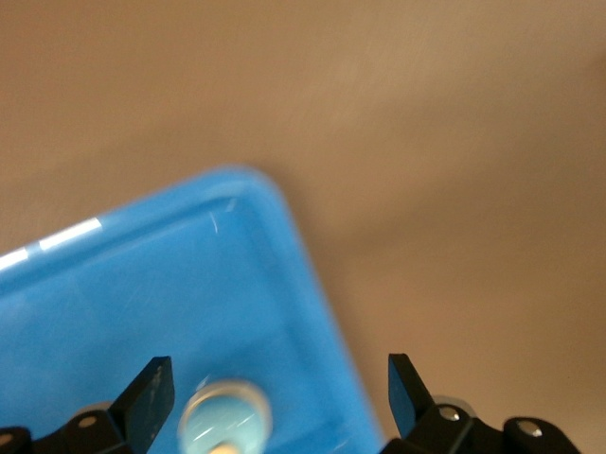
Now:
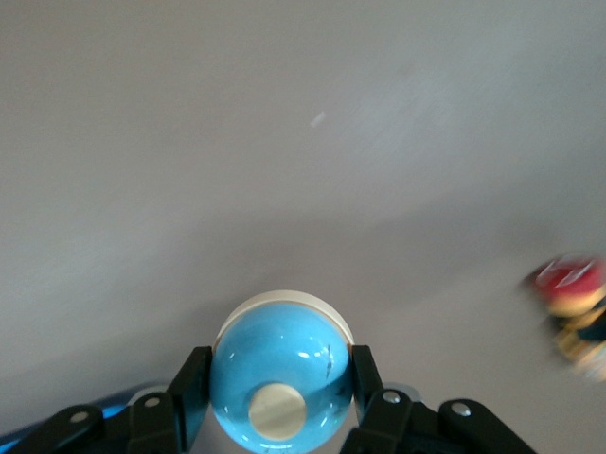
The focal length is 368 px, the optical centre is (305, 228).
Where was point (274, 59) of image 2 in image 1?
out of view
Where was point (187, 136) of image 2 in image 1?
out of view
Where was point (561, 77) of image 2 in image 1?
out of view
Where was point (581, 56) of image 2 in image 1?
out of view
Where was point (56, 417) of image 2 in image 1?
on the gripper
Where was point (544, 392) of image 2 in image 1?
out of view
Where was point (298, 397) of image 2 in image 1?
out of view
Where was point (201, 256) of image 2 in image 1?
[309, 17]
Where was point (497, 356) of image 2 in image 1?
[592, 131]
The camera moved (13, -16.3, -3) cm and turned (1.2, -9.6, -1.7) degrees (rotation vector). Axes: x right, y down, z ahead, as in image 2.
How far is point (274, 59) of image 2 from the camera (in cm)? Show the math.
In image 1: out of view, so can't triangulate
Estimated depth ≈ 26.2 cm
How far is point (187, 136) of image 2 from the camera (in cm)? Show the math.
In image 1: out of view, so can't triangulate
Estimated depth ≈ 27.2 cm
